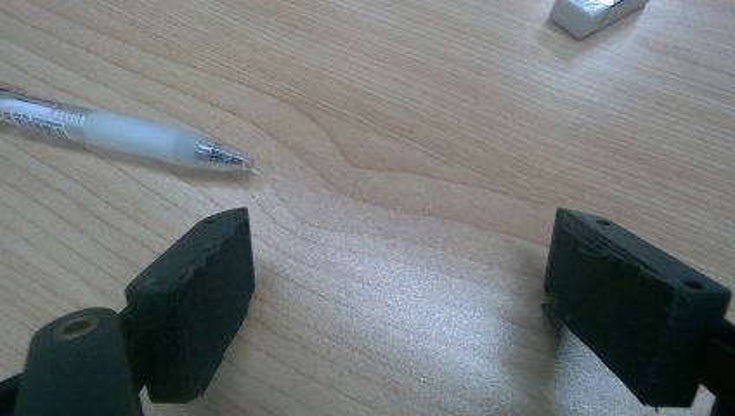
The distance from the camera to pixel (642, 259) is 6.5 cm.
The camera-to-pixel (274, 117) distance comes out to 13.1 cm.
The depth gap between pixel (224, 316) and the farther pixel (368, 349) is 2.0 cm.
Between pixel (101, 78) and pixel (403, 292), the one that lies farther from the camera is pixel (101, 78).
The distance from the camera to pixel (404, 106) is 13.3 cm.
